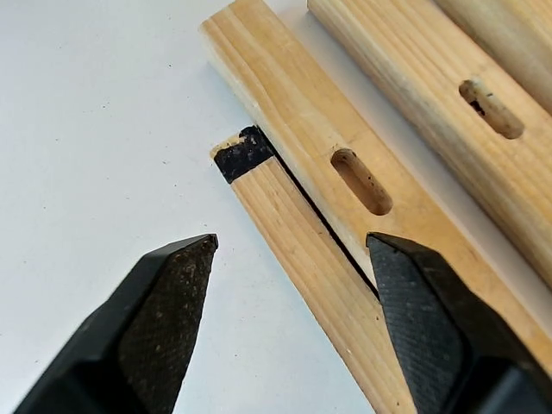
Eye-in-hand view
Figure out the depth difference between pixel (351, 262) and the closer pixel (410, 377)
Approximately 5.9 cm.

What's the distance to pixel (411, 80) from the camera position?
13.6 cm.

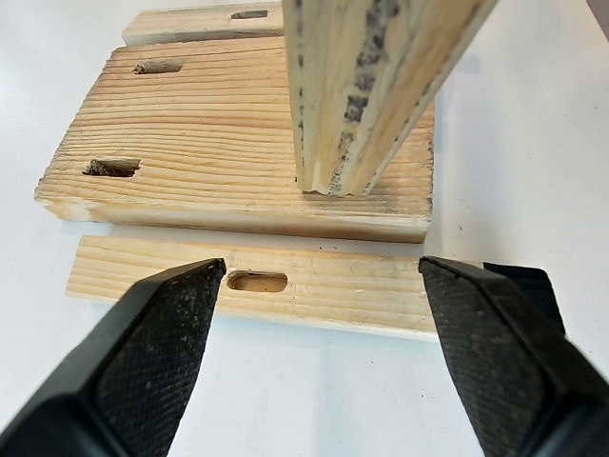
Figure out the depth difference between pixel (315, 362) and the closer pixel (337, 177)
Approximately 2.0 cm.

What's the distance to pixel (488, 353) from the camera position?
6.2 cm.

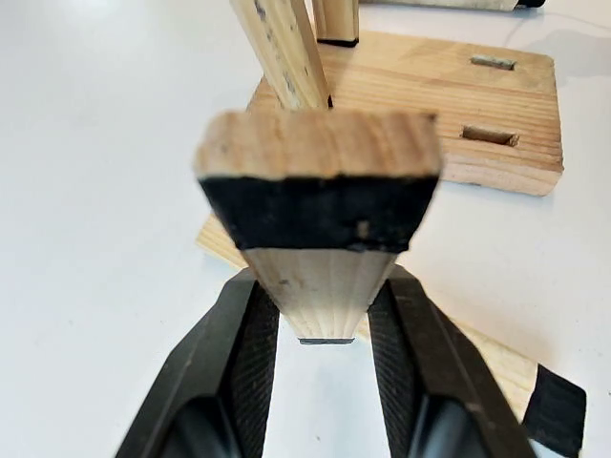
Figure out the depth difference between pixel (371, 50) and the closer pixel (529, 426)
Approximately 13.9 cm.

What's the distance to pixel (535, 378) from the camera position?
13.2 cm.

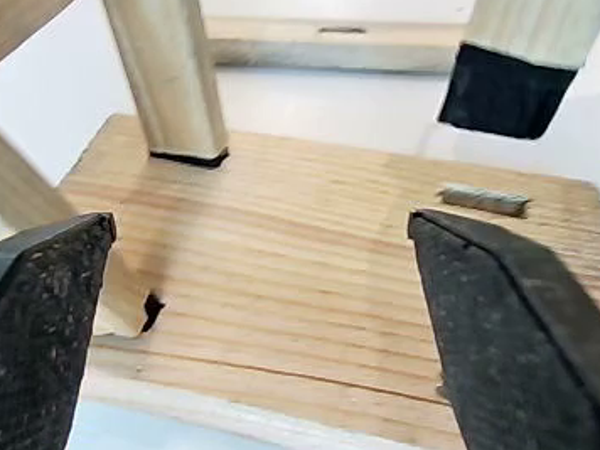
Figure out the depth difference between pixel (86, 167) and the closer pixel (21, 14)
Approximately 11.4 cm.

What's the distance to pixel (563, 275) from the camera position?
7.2 cm.

